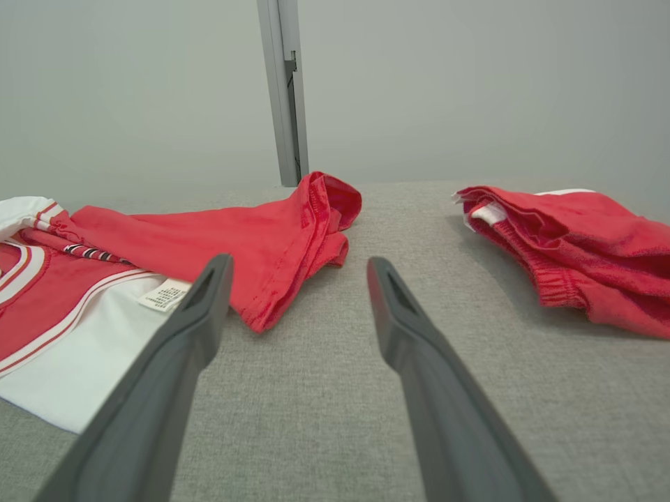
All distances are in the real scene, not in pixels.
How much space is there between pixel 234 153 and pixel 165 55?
215 mm

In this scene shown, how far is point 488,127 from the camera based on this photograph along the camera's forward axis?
67.0 cm

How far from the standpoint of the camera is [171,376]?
0.07 metres

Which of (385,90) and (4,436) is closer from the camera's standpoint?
(4,436)

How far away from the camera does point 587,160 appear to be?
27.45 inches

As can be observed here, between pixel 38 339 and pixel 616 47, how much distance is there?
0.88 meters

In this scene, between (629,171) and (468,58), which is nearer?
(468,58)

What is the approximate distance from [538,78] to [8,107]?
3.467ft

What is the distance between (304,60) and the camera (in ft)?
2.00

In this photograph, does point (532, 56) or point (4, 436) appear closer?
point (4, 436)

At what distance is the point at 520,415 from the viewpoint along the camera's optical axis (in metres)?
0.17

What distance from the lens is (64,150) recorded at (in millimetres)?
698

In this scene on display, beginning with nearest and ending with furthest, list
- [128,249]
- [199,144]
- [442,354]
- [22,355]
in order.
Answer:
[442,354]
[22,355]
[128,249]
[199,144]

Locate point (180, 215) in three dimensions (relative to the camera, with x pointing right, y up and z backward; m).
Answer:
(-0.154, 0.036, -0.327)

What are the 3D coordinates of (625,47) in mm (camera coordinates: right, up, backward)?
(491, 345, -589)

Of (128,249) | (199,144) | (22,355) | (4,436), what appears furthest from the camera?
(199,144)

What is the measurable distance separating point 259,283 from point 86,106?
0.71 m

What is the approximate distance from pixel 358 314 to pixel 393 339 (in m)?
0.15

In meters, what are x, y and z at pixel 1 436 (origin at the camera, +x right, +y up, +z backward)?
(-0.180, -0.101, -0.163)

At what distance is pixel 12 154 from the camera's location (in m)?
0.70

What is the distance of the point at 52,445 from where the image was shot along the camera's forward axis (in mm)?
159

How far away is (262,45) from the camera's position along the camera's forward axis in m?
0.60

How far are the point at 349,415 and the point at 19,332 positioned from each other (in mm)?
232
